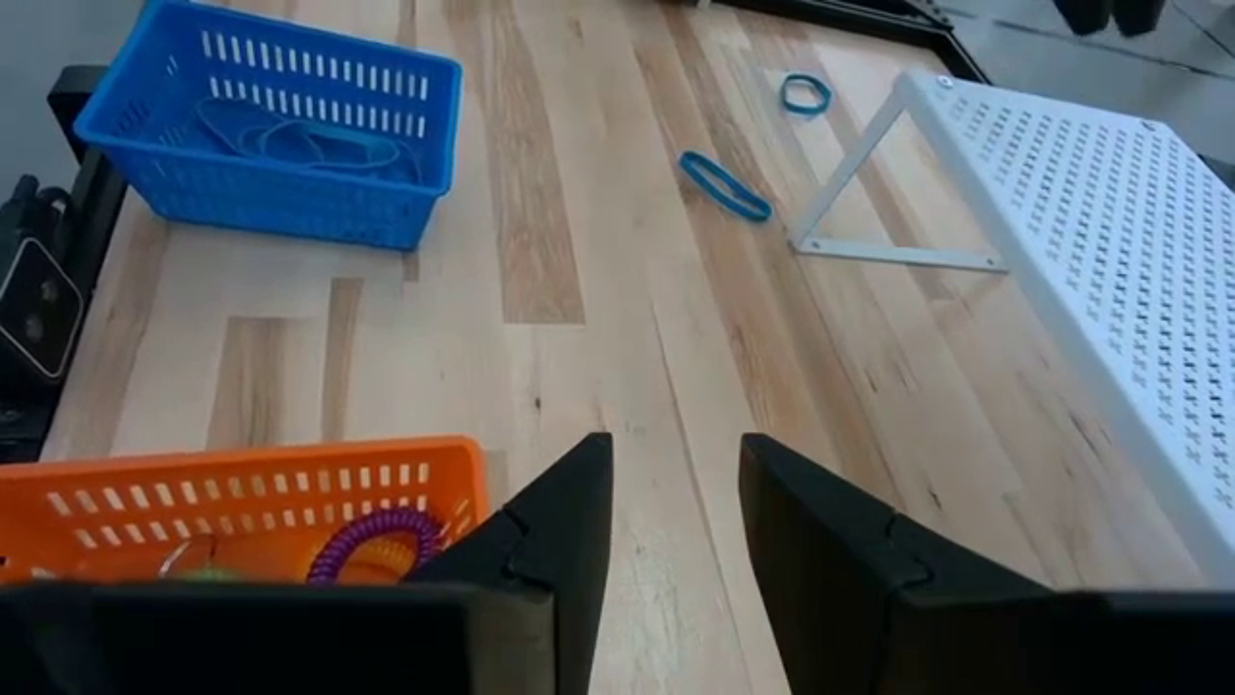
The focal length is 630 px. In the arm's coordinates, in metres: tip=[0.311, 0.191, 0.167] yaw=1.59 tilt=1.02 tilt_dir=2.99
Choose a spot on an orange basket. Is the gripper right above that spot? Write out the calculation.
Orange basket: pixel (101, 514)
Where the gripper would land: (525, 658)
Error right in the image ≈ -0.151 m
Error up in the image ≈ 0.030 m
Image right, in the arm's axes = (cos(yaw), sin(yaw)) = (cos(1.59), sin(1.59)) = (-0.019, 1.000)
Image up, in the arm's axes = (-sin(yaw), cos(yaw)) = (-1.000, -0.019)
Move = error right × image right + error up × image up = -0.151 × (-0.019, 1.000) + 0.030 × (-1.000, -0.019) = (-0.027, -0.152) m
New position = tip + move = (0.311, 0.191) + (-0.027, -0.152) = (0.284, 0.039) m
Distance to move = √((-0.027)² + (-0.152)²) = 0.154 m
Lined up (within 0.02 m)? 0.154 ≥ 0.02, so no
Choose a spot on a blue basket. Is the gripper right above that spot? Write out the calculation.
Blue basket: pixel (203, 55)
Where the gripper would land: (525, 658)
Error right in the image ≈ -0.208 m
Error up in the image ≈ 0.280 m
Image right, in the arm's axes = (cos(yaw), sin(yaw)) = (cos(1.59), sin(1.59)) = (-0.019, 1.000)
Image up, in the arm's axes = (-sin(yaw), cos(yaw)) = (-1.000, -0.019)
Move = error right × image right + error up × image up = -0.208 × (-0.019, 1.000) + 0.280 × (-1.000, -0.019) = (-0.276, -0.213) m
New position = tip + move = (0.311, 0.191) + (-0.276, -0.213) = (0.035, -0.022) m
Distance to move = √((-0.276)² + (-0.213)²) = 0.349 m
Lined up (within 0.02 m)? 0.349 ≥ 0.02, so no
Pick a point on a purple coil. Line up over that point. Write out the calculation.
Purple coil: pixel (400, 520)
Where the gripper would land: (525, 658)
Error right in the image ≈ -0.056 m
Error up in the image ≈ 0.042 m
Image right, in the arm's axes = (cos(yaw), sin(yaw)) = (cos(1.59), sin(1.59)) = (-0.019, 1.000)
Image up, in the arm's axes = (-sin(yaw), cos(yaw)) = (-1.000, -0.019)
Move = error right × image right + error up × image up = -0.056 × (-0.019, 1.000) + 0.042 × (-1.000, -0.019) = (-0.041, -0.057) m
New position = tip + move = (0.311, 0.191) + (-0.041, -0.057) = (0.270, 0.134) m
Distance to move = √((-0.041)² + (-0.057)²) = 0.070 m
Lined up before the move (within 0.02 m)? 0.070 ≥ 0.02, so no
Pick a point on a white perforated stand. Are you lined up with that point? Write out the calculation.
White perforated stand: pixel (1100, 203)
Where the gripper would land: (525, 658)
Error right in the image ≈ 0.258 m
Error up in the image ≈ 0.200 m
Image right, in the arm's axes = (cos(yaw), sin(yaw)) = (cos(1.59), sin(1.59)) = (-0.019, 1.000)
Image up, in the arm's axes = (-sin(yaw), cos(yaw)) = (-1.000, -0.019)
Move = error right × image right + error up × image up = 0.258 × (-0.019, 1.000) + 0.200 × (-1.000, -0.019) = (-0.205, 0.254) m
New position = tip + move = (0.311, 0.191) + (-0.205, 0.254) = (0.106, 0.445) m
Distance to move = √((-0.205)² + 0.254²) = 0.326 m
Lined up (within 0.02 m)? 0.326 ≥ 0.02, so no
